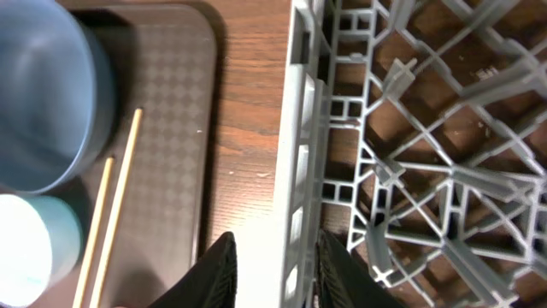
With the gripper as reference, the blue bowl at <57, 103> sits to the left.
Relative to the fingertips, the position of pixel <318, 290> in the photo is lower.
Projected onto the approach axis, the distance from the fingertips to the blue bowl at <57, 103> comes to 25.1 cm.
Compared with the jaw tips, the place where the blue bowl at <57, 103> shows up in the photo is higher.
